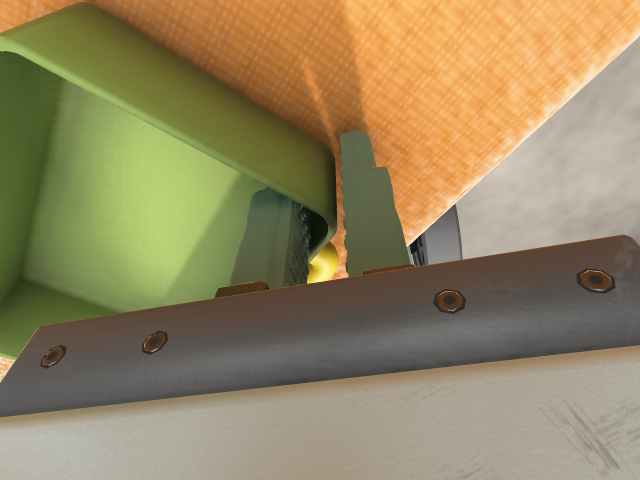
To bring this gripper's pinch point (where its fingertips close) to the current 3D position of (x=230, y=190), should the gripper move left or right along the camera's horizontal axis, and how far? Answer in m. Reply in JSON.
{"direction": "left", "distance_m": 0.040}

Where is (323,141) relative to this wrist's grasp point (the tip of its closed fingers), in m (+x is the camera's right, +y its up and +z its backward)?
(-0.001, 0.008, 0.000)

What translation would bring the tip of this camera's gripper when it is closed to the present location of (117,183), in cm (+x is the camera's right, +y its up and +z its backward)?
(-8.7, -0.7, -1.1)

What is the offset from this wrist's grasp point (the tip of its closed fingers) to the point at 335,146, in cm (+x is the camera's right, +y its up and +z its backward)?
(0.4, 0.6, -0.2)

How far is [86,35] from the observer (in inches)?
4.08

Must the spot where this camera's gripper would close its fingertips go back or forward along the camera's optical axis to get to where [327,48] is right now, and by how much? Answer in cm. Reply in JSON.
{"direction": "back", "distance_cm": 2.2}

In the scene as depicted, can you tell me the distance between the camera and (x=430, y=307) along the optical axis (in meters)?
0.059

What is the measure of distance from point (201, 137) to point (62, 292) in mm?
154

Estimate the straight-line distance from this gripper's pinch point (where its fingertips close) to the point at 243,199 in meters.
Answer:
0.041

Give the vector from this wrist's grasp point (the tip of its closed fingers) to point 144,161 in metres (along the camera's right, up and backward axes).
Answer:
(-0.072, 0.000, -0.004)

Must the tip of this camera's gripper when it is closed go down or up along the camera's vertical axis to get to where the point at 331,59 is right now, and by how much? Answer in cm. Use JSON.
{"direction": "up", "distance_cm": 3.0}

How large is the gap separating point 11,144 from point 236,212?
7.9 cm

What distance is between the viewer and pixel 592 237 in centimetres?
114.6

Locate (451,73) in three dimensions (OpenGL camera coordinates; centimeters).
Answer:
(4.5, 5.8, -13.2)

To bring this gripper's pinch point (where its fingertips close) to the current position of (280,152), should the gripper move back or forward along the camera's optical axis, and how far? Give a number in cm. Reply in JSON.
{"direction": "back", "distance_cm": 2.6}

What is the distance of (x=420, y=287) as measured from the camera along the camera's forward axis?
6.3 centimetres

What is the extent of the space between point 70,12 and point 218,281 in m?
0.127

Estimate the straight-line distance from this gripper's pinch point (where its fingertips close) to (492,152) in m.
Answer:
0.067

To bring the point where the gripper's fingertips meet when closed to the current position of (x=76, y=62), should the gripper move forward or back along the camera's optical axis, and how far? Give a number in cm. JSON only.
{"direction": "back", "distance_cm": 5.6}

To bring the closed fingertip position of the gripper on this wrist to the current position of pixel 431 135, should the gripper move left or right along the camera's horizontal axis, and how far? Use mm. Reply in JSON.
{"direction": "right", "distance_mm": 41}
